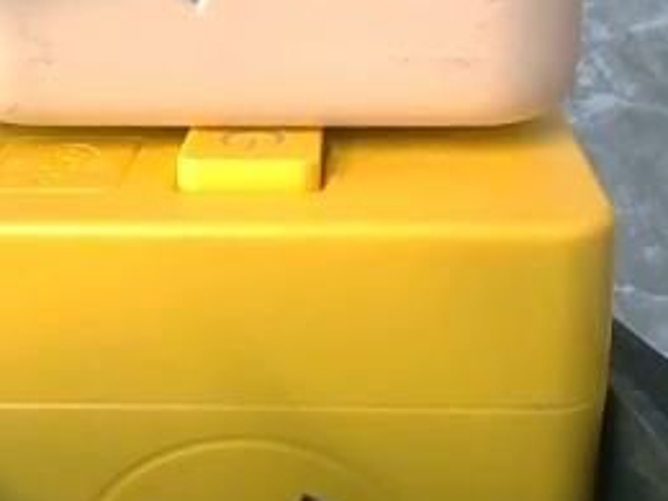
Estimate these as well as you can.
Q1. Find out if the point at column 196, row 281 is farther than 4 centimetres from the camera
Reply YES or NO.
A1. YES

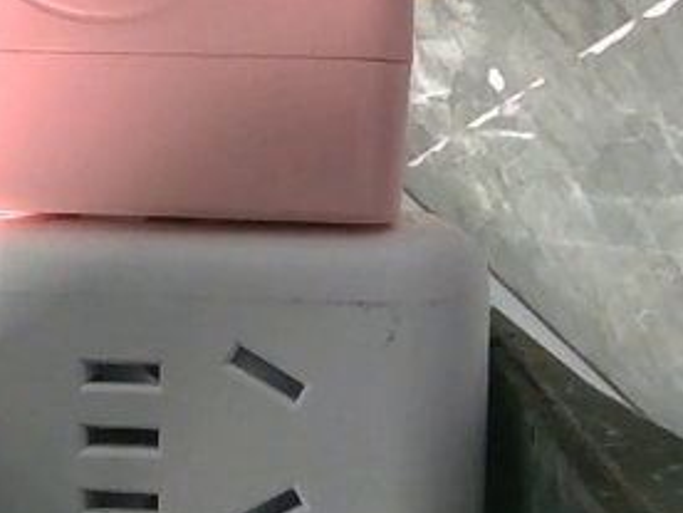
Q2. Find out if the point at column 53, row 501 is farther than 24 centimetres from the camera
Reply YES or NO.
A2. NO

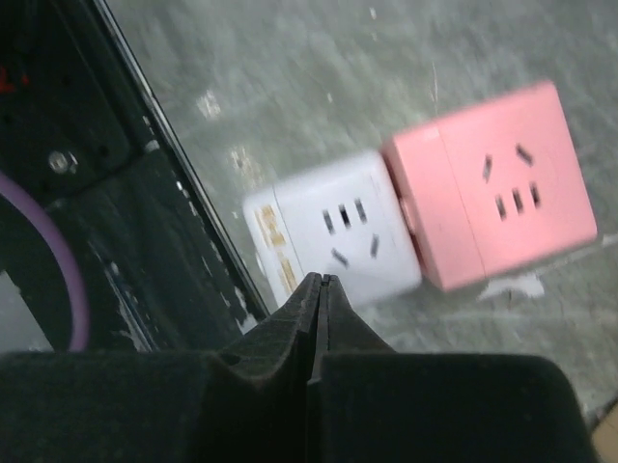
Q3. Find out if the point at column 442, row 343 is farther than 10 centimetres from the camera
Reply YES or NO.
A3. YES

